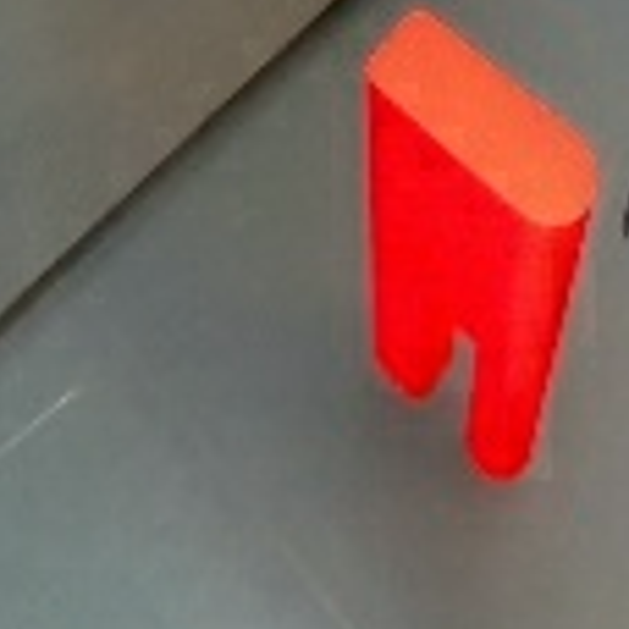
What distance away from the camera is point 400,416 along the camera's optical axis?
26.3 centimetres

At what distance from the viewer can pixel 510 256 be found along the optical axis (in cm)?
17.9

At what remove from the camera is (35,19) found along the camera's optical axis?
271mm

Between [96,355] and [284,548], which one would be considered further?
[96,355]

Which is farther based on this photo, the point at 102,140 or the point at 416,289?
the point at 102,140

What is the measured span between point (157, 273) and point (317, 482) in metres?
0.076

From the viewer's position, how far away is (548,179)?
0.556 feet

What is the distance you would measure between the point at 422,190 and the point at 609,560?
106 millimetres

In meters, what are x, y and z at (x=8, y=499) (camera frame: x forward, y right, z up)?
(0.263, -0.087, -0.039)

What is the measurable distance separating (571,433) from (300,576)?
0.277 feet

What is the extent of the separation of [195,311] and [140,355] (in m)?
0.019

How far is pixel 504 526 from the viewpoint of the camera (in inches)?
9.75

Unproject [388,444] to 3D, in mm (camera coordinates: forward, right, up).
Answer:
(260, 22, -28)

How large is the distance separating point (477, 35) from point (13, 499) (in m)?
0.196

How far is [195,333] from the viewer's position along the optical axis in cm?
27.9

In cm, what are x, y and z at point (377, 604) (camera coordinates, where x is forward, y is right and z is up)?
(24.3, 1.8, -5.9)

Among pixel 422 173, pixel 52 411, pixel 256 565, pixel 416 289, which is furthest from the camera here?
pixel 52 411

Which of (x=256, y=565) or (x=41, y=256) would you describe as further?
(x=41, y=256)

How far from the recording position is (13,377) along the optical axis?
0.278m

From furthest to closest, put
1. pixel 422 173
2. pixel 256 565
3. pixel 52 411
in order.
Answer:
pixel 52 411 > pixel 256 565 > pixel 422 173

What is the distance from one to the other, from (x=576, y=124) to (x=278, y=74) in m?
0.109

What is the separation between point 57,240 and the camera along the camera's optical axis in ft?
0.925

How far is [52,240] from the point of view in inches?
11.07
